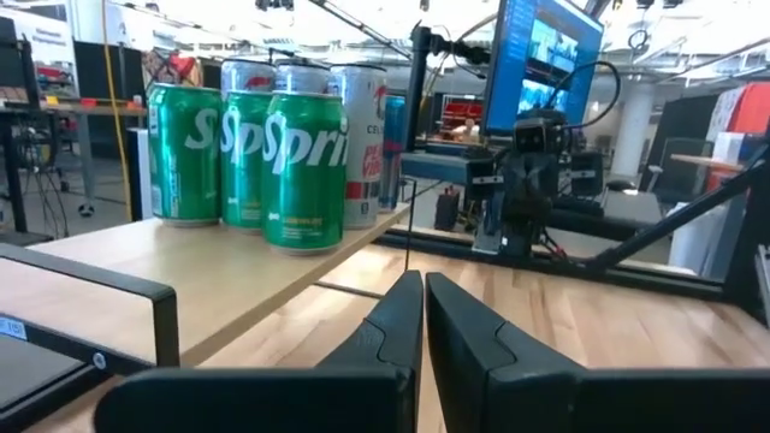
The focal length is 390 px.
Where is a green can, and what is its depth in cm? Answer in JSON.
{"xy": [306, 124], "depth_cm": 27.4}
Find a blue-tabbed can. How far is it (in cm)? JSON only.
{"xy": [394, 142], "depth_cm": 44.7}
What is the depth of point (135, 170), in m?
2.37
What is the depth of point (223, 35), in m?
5.04
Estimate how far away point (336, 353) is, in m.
0.06
